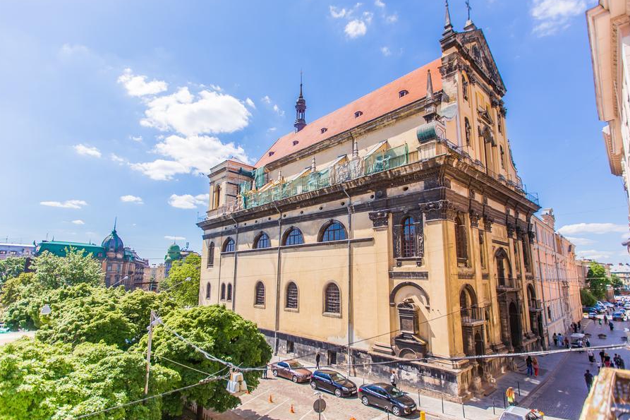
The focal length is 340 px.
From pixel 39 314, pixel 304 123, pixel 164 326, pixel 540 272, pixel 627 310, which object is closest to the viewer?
pixel 164 326

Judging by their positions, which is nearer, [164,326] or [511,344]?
[164,326]

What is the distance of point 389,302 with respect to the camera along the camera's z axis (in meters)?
19.9

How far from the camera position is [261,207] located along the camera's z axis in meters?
29.4

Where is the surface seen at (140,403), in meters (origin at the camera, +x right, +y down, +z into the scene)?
(-5.14, 5.68, 9.61)

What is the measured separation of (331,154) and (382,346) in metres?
15.6

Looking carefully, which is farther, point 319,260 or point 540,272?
point 540,272

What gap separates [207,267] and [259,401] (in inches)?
822

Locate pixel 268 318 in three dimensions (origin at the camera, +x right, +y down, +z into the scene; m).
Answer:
(-3.91, 9.08, 27.89)

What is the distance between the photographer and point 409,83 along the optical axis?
26.5 m

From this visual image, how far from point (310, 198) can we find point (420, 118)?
31.1ft

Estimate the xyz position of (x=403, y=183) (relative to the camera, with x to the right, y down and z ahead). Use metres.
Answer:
(5.45, -1.60, 20.69)

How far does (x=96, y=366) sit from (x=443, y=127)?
819 inches

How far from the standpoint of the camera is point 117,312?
15592mm

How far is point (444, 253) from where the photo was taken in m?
18.3

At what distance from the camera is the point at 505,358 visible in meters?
21.9

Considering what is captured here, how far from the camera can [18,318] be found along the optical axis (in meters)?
24.5

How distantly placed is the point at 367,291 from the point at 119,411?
15.2 metres

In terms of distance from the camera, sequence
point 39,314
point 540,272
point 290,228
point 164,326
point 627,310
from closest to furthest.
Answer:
point 164,326 → point 39,314 → point 290,228 → point 540,272 → point 627,310

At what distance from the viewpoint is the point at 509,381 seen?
67.0 feet

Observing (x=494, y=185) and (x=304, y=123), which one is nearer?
(x=494, y=185)

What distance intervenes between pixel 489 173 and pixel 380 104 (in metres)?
9.73

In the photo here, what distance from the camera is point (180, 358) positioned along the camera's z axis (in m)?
12.9
